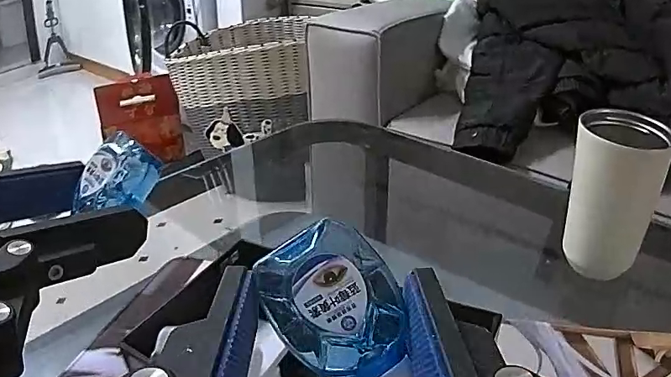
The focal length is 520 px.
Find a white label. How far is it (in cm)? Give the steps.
Location: (330, 293)
Opposite edges: (310, 272), (361, 324)
Span in the image = √((361 - 310)² + (324 - 272)²) = 73 px
True span ≈ 1.7 cm
Distance from the camera = focal length · true span / span in the image = 520 · 1.7 / 73 = 12.1 cm
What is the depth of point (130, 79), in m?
1.467
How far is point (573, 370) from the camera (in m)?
0.307
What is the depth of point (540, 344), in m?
0.333
